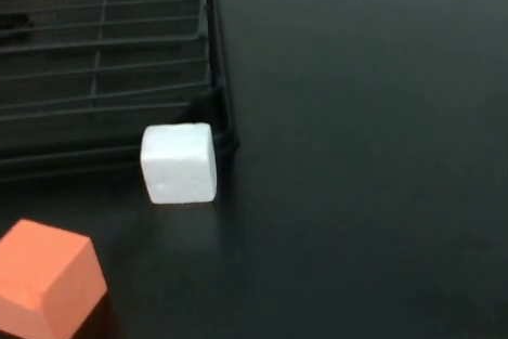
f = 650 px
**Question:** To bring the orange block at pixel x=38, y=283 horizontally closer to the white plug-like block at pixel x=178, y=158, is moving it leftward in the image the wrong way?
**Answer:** Yes

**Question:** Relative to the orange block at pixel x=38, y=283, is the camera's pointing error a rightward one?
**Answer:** Yes

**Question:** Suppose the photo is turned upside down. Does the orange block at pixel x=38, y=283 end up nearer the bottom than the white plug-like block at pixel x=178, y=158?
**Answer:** No

